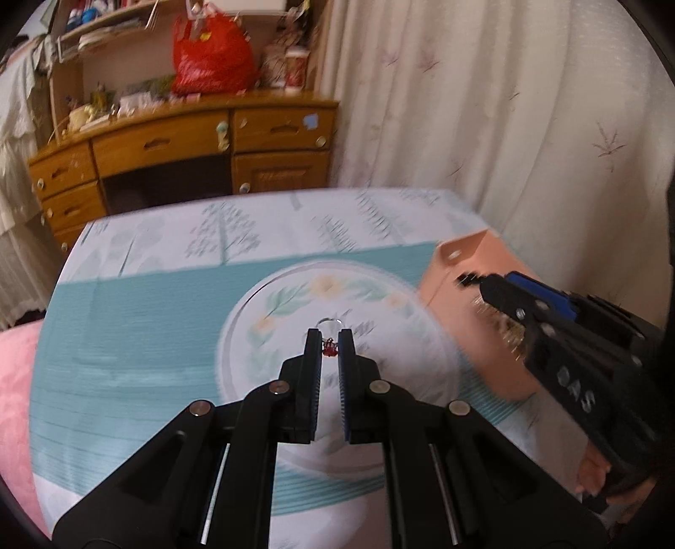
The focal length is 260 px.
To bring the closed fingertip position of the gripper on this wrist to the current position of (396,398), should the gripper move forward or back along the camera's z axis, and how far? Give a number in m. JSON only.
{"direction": "back", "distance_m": 0.066}

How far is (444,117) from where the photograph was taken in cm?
46.8

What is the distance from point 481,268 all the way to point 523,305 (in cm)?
22.6

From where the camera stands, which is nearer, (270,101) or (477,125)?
(477,125)

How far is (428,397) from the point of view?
178mm

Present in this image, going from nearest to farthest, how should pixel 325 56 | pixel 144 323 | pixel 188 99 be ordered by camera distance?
pixel 144 323
pixel 188 99
pixel 325 56

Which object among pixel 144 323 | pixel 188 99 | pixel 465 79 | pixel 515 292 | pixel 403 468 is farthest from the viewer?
pixel 188 99

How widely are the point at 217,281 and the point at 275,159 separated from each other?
695mm

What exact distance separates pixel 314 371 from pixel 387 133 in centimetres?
61.3

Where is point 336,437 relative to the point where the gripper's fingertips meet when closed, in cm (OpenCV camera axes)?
(0.4, 8.4, 2.0)

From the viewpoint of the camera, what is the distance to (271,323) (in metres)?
0.212

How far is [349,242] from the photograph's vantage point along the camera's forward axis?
0.305 m

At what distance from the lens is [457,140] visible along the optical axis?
18.02 inches

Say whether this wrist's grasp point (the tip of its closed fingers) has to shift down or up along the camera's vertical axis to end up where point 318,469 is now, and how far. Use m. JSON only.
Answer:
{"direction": "down", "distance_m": 0.100}

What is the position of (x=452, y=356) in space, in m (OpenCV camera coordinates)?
(0.111, 0.083, 0.208)

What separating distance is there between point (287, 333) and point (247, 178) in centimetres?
75.7

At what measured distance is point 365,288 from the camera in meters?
0.256

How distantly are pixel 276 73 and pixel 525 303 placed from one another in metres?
1.211

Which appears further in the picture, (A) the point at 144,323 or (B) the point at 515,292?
(A) the point at 144,323

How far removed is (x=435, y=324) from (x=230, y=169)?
80.3 cm

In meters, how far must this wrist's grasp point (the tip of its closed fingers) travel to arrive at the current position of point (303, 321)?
0.092

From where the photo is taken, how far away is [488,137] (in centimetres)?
37.7

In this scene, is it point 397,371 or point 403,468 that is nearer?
point 403,468

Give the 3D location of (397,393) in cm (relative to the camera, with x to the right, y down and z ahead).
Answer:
(1.9, 3.7, 6.7)

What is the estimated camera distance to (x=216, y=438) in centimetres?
5.3

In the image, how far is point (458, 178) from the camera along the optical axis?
0.480 metres

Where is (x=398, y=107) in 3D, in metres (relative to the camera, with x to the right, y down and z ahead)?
(0.157, -0.364, 0.502)
